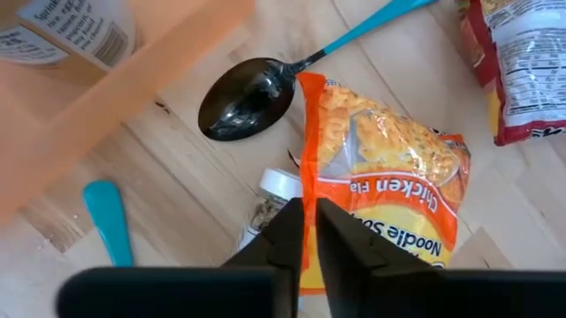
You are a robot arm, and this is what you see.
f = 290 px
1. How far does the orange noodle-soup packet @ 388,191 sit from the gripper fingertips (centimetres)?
6cm
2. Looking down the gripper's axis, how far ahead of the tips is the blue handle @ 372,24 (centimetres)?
12cm
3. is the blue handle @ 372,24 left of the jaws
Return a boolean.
False
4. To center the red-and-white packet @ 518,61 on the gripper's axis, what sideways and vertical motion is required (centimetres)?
Right by 13cm; up by 5cm
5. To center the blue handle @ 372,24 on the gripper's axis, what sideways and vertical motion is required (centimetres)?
Right by 5cm; up by 7cm
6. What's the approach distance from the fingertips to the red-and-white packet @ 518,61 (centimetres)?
8cm
